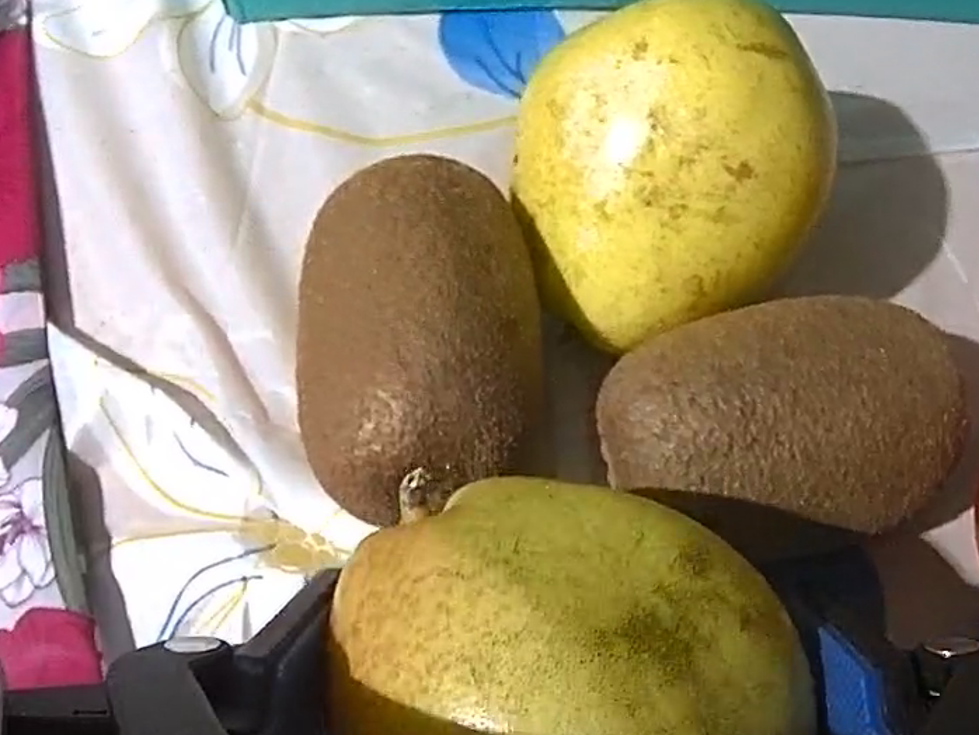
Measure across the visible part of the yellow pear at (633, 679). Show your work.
Real size ≈ 5.5 cm
Edges: (327, 679), (811, 679)
Size in pixels = 811 − 327 = 484 px
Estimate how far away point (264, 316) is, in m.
0.210
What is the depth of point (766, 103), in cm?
17.4
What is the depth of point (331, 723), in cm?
11.3
